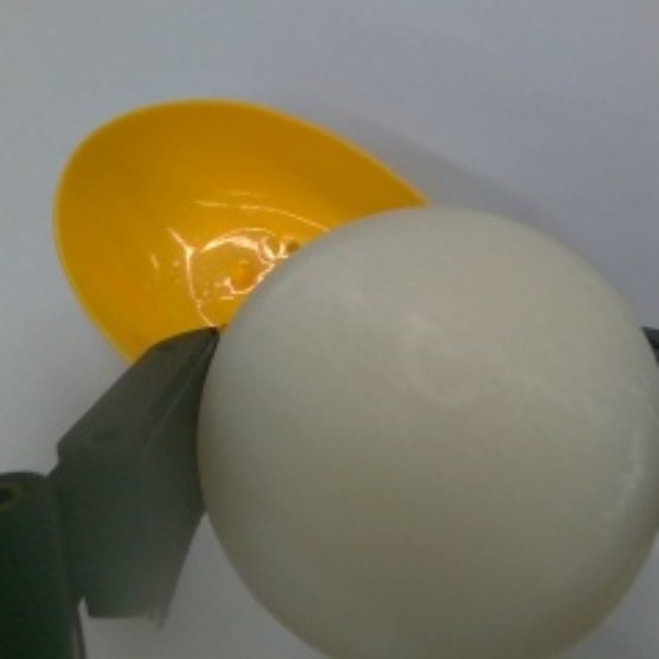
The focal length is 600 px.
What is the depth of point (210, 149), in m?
0.173
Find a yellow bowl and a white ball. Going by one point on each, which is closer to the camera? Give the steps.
Yellow bowl: pixel (207, 185), depth ≈ 17.6 cm
White ball: pixel (437, 446), depth ≈ 6.4 cm
Depths: 6.4 < 17.6
Closer: white ball
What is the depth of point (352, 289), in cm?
7.0
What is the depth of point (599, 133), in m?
0.203
